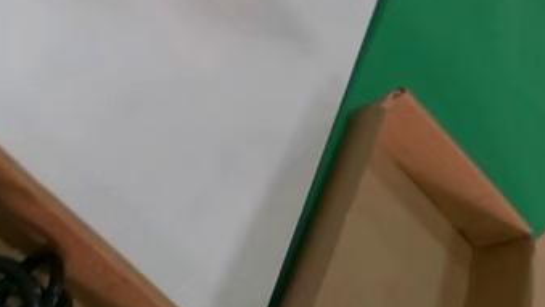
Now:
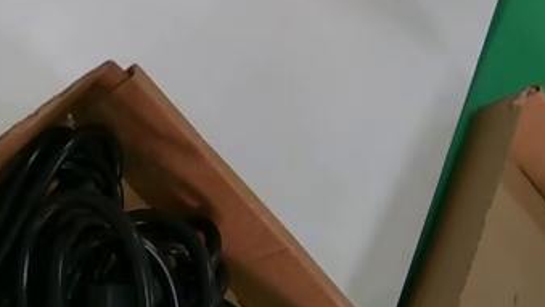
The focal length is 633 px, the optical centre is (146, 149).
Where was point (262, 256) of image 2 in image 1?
[108, 285]
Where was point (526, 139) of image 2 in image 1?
[398, 136]
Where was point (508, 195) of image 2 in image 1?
[384, 190]
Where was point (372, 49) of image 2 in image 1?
[243, 63]
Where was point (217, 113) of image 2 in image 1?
[79, 143]
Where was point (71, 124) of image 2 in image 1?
out of view
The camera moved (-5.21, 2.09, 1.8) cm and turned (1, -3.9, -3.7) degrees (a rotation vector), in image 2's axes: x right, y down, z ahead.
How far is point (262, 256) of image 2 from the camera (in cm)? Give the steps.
Same point in image 1: (108, 285)
Lens distortion: small
Corrected for the turn = (108, 285) rotated by (-1, 3.9, 3.7) degrees = (142, 295)
Parallax in x = 142 - 262 = -120 px
Pixels from centre = 142 - 146 = -4 px
Depth = (focal length * move right - pixels from centre * move ahead) / parallax = (633 * (-5.21) - (-4) * 1.8) / (-120) = (-3297.93 - (-7.2)) / (-120) = -3290.73 / (-120) = 27.4 cm
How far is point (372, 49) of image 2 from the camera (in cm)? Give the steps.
Same point in image 1: (243, 63)
Lens distortion: small
Corrected for the turn = (243, 63) rotated by (-1, 3.9, 3.7) degrees = (292, 81)
Parallax in x = 292 - 372 = -80 px
Pixels from centre = 292 - 146 = 146 px
Depth = (focal length * move right - pixels from centre * move ahead) / parallax = (633 * (-5.21) - 146 * 1.8) / (-80) = (-3297.93 - 262.8) / (-80) = -3560.73 / (-80) = 44.5 cm
